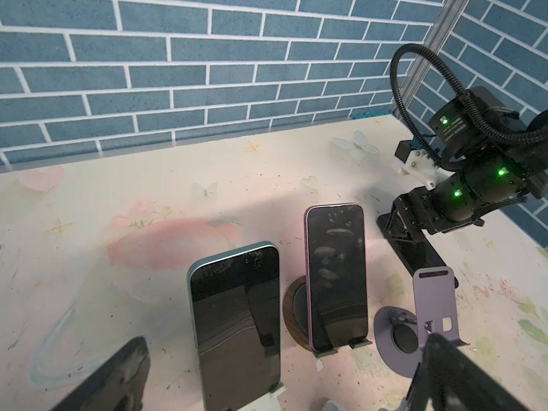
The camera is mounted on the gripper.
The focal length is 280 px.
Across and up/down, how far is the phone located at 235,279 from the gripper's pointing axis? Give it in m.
0.04 m left, 0.07 m down
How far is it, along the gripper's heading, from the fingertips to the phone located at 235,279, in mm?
roughly 90 mm
